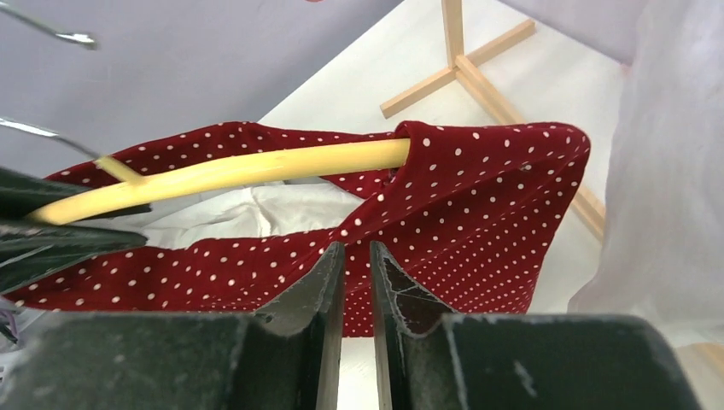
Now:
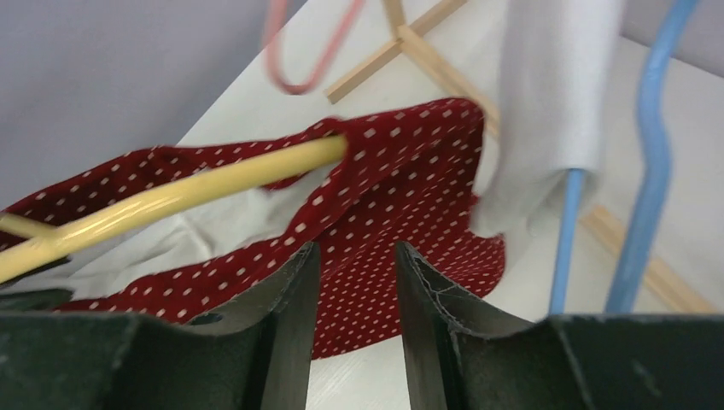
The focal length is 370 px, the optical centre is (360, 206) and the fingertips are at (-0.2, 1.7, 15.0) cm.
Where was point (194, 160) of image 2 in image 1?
[278, 141]
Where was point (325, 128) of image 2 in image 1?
[408, 131]
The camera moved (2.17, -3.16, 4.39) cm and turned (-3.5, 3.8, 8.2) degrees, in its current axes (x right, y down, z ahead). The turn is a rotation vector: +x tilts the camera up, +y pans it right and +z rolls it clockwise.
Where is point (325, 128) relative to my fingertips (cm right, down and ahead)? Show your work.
Match in image 1: (408, 131)
Lens distortion: small
With the camera's turn undone = (408, 131) rotated by (3.5, -3.8, -8.2) degrees = (371, 103)
Shift in x = 371 - 325 = 46 px
Pixels from centre = 371 - 360 = 11 px
Depth = (focal length * move right - pixels from centre * move ahead) / shift = (370 * 2.17 - 11 * 4.39) / 46 = (802.9 - 48.29) / 46 = 754.61 / 46 = 16.4 cm
Right of the camera = (x - centre x) * depth / focal length = (325 - 360) * 16.4 / 370 = -1.6 cm
Down from the camera = (y - centre y) * depth / focal length = (128 - 206) * 16.4 / 370 = -3.5 cm
From the fingertips = (right, down, depth) - fingertips = (-1.6, -3.5, 16.4) - (-0.2, 1.7, 15.0) = (-1.4, -5.2, 1.4) cm
If I closed now, would that point be between the fingertips? no
